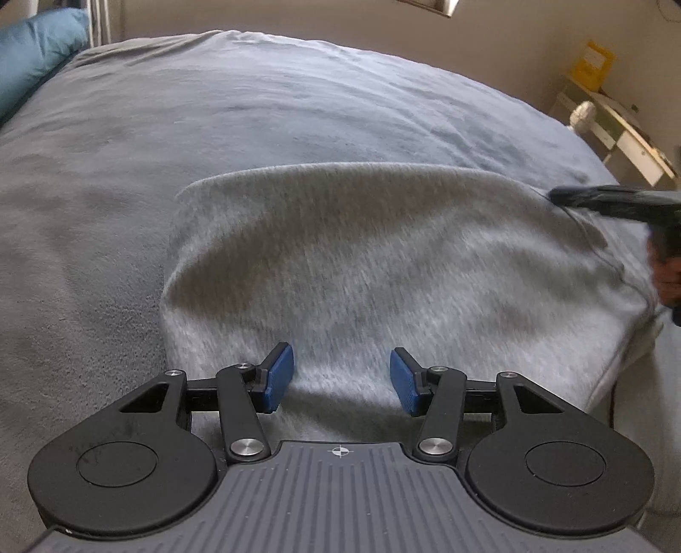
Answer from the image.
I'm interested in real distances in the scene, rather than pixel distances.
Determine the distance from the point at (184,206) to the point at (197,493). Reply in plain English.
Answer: The point at (184,206) and the point at (197,493) sit about 16.7 centimetres from each other.
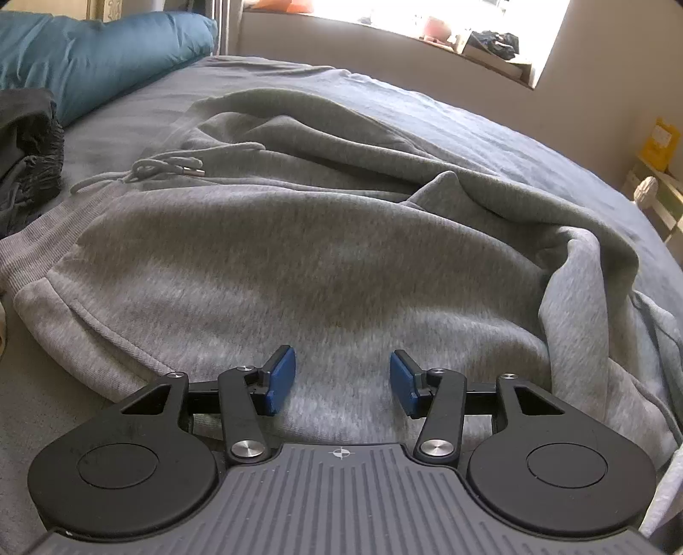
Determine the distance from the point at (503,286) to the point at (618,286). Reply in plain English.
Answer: The point at (503,286) and the point at (618,286) sit about 14.7 centimetres from each other.
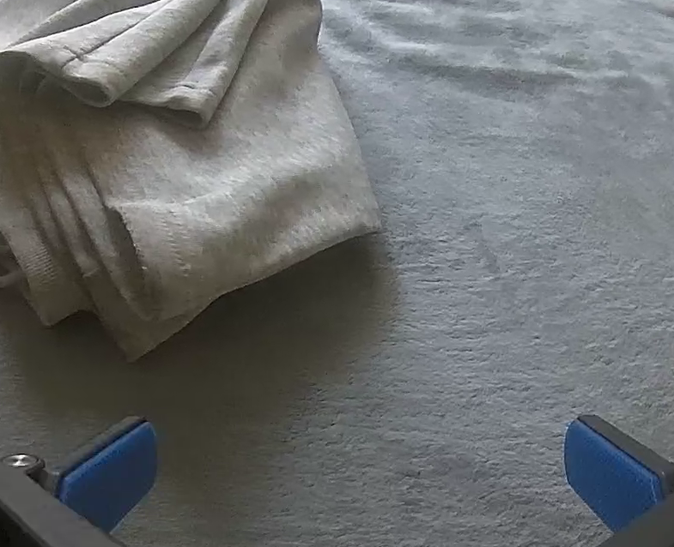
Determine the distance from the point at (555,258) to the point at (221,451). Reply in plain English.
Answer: The point at (555,258) and the point at (221,451) sit about 19.9 centimetres from each other.
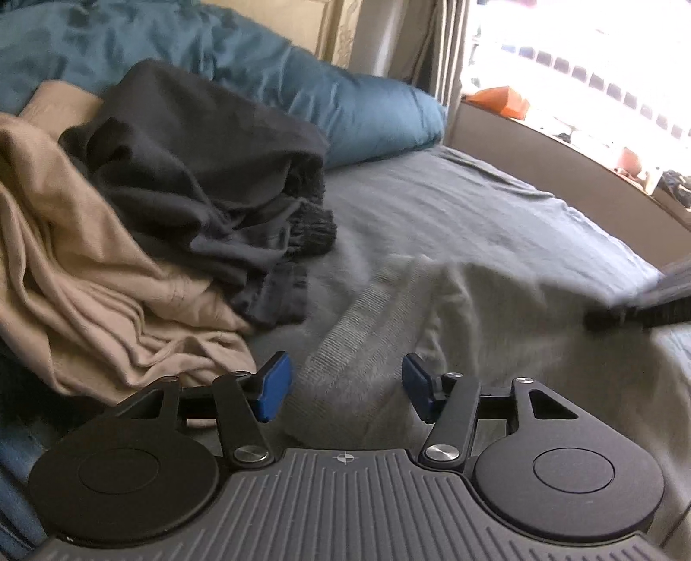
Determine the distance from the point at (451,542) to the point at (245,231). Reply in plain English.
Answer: The point at (451,542) and the point at (245,231) sit about 23.7 centimetres from each other.
